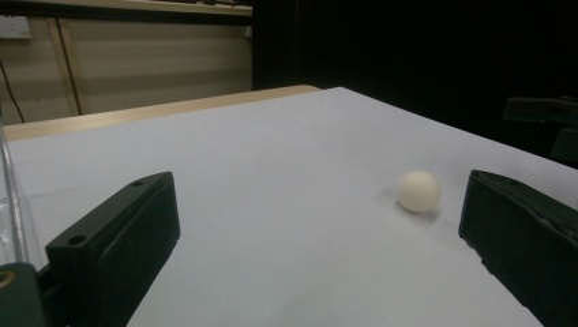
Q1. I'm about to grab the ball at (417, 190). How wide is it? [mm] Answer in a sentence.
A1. The ball at (417, 190) has a width of 36 mm.

